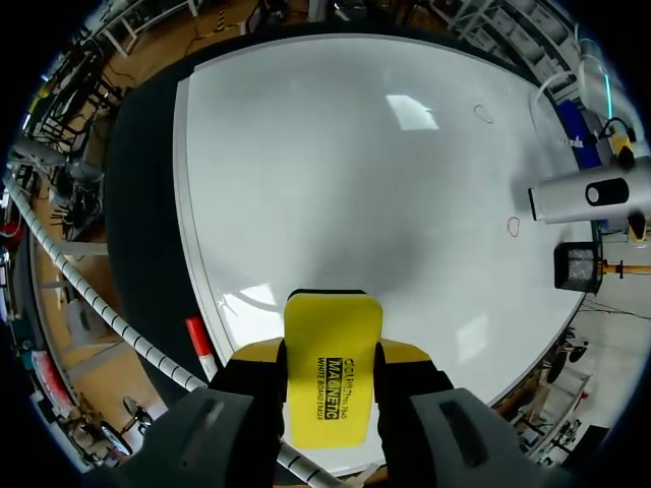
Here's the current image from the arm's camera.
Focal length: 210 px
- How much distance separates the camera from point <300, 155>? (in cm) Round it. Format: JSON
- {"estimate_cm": 17}
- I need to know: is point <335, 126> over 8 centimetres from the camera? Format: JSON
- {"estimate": true}
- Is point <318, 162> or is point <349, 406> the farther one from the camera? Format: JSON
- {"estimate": "point <318, 162>"}
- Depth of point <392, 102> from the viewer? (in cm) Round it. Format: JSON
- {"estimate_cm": 19}
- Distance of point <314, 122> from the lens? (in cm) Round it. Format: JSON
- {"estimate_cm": 18}
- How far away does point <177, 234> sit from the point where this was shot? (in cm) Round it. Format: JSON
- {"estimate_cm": 16}
